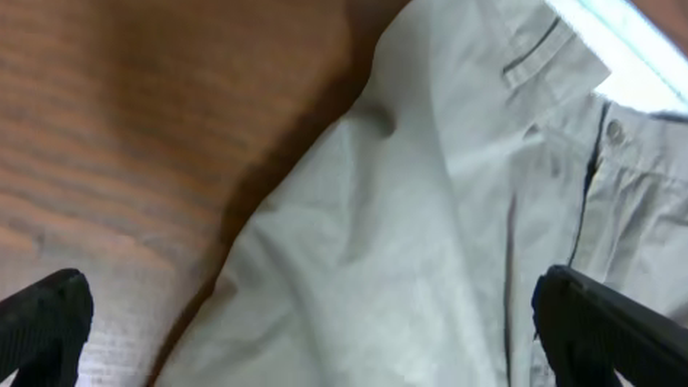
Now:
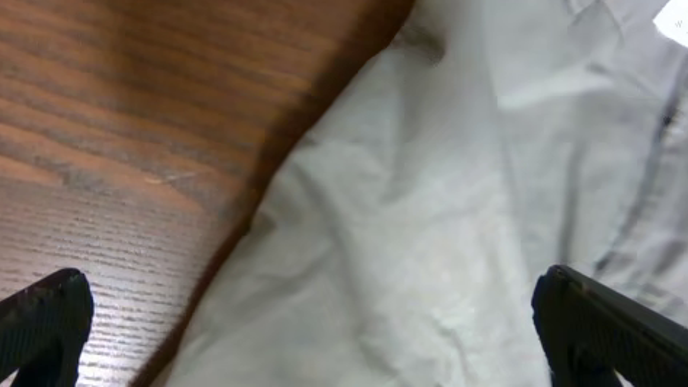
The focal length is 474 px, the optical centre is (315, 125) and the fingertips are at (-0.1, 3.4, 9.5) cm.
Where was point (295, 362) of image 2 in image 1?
out of view
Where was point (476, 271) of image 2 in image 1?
[434, 330]
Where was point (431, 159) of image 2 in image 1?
[385, 223]
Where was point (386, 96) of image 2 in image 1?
[342, 163]
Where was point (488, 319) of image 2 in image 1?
[449, 374]
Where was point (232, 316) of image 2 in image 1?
[193, 382]
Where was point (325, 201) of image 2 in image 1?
[285, 263]
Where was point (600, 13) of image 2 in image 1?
[538, 89]
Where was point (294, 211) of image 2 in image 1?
[255, 274]
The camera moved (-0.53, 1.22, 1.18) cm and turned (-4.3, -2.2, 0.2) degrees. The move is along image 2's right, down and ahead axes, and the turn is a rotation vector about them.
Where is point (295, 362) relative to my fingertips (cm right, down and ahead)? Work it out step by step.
Same point in image 1: out of view, so can't triangulate
Depth by eye ~ 21.6 cm
Right of the camera = (x - centre x) * depth / focal length = (295 - 315) * 21.6 / 474 = -0.9 cm
Down from the camera = (y - centre y) * depth / focal length = (362 - 125) * 21.6 / 474 = 10.8 cm
Offset = (right, down, depth) - fingertips = (-0.9, 10.8, 21.6) - (-0.1, 3.4, 9.5) = (-0.8, 7.4, 12.1) cm
Would closing now pinch that exact spot? no
